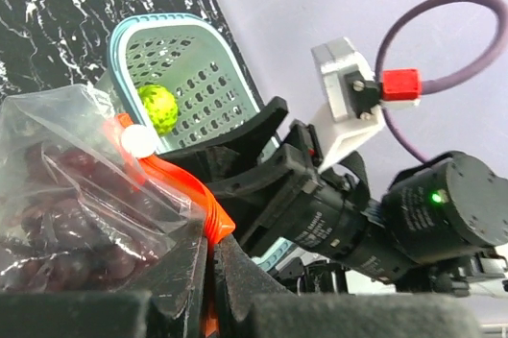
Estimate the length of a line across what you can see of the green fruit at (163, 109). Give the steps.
Actual size ≈ 6.4 cm
Edge pixels: (151, 85), (172, 128)
Apparent size = √((172 - 151)² + (128 - 85)²) = 48 px
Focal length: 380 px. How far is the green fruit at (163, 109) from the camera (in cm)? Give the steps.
Distance = focal length × actual size / apparent size = 380 × 6.4 / 48 = 50.7 cm
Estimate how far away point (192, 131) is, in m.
0.550
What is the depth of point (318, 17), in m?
0.774
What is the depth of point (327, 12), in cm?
75.9
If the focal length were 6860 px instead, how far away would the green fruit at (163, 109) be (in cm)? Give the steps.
Distance = focal length × actual size / apparent size = 6860 × 6.4 / 48 = 914.7 cm
